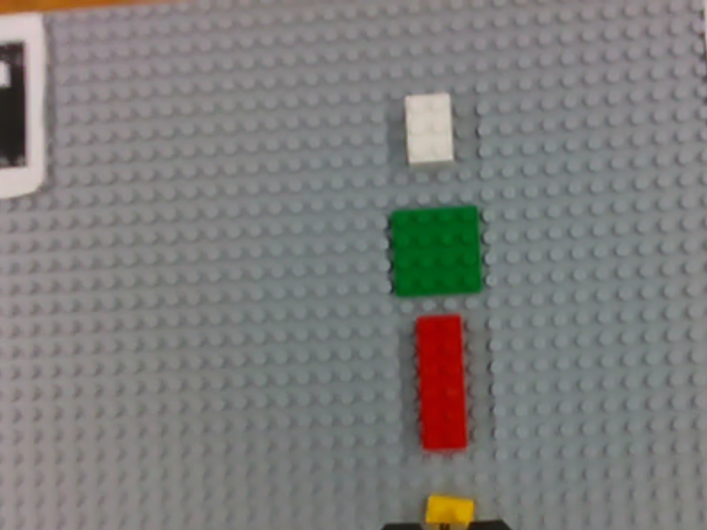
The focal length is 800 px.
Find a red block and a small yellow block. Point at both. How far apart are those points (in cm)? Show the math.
Red block: pixel (438, 328), depth ≈ 28.4 cm
Small yellow block: pixel (458, 507), depth ≈ 28.3 cm
Difference across the image ≈ 6.4 cm
Depth difference = 28.4 − 28.3 = 0.1 cm
Distance = √(difference across the image² + depth difference²) = √(6.4² + 0.1²) = 6.4 cm
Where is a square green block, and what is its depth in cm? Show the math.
Location: (435, 233)
Opposite edges: (392, 254), (480, 249)
Apparent span = √((480 − 392)² + (254 − 249)²) = 88 px
True span ≈ 3.2 cm
Depth = focal length × true span ÷ apparent span = 800 × 3.2 ÷ 88 = 29.1 cm
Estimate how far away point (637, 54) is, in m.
0.29
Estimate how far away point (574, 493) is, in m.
0.28
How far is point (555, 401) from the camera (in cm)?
28.8
